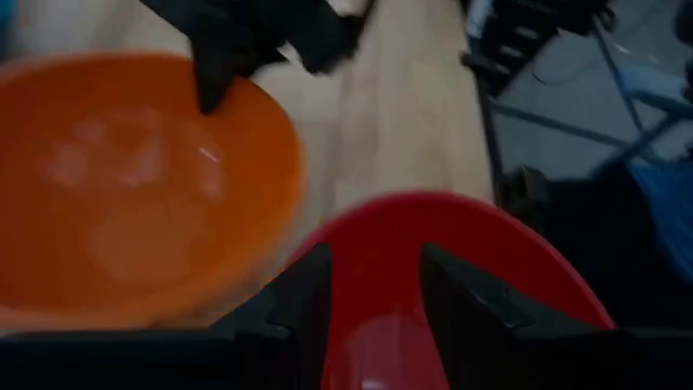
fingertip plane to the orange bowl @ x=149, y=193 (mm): 182
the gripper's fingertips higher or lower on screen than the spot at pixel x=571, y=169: lower
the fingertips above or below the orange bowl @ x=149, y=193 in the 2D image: below
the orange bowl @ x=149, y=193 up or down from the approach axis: down
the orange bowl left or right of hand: left
